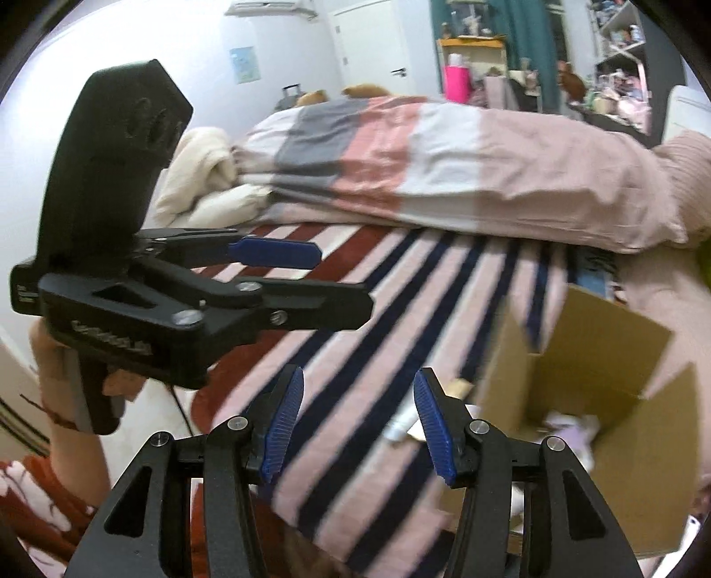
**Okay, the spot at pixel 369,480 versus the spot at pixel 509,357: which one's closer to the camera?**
spot at pixel 509,357

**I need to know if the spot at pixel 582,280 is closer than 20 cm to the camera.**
no

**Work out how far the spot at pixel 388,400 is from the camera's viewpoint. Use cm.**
31.1

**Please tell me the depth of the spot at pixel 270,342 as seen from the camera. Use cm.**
40.1

